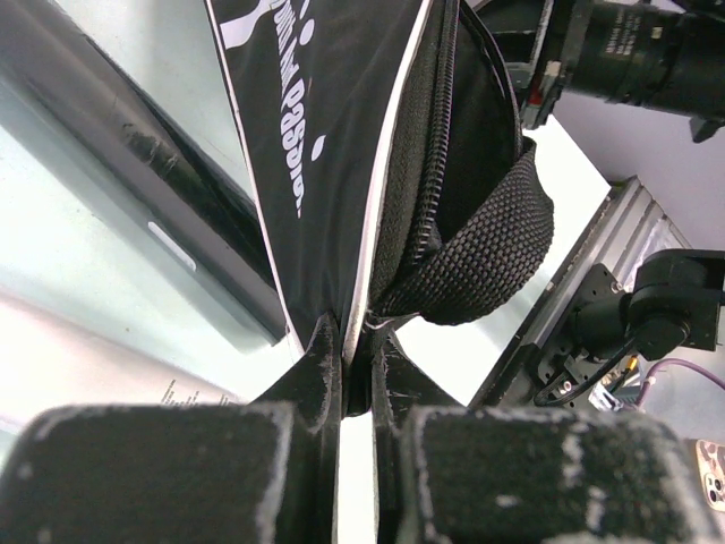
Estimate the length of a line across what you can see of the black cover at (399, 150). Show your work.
True size: about 10.3 cm
Edge pixels: (255, 186), (518, 121)
Size in the image = sqrt((518 - 255)^2 + (186 - 121)^2) = 271 px
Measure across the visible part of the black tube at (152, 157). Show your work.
True size: about 5.4 cm
Edge pixels: (124, 186), (179, 130)
Size in the image = sqrt((179 - 124)^2 + (186 - 130)^2) = 78 px
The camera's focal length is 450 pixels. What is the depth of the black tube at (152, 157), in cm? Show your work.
Distance = focal length * true size / size in the image = 450 * 5.4 / 78 = 31.2 cm
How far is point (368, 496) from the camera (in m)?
0.061
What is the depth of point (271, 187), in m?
0.175
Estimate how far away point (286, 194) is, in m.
0.167
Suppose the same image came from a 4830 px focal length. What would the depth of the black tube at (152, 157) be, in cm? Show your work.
Distance = focal length * true size / size in the image = 4830 * 5.4 / 78 = 334.4 cm
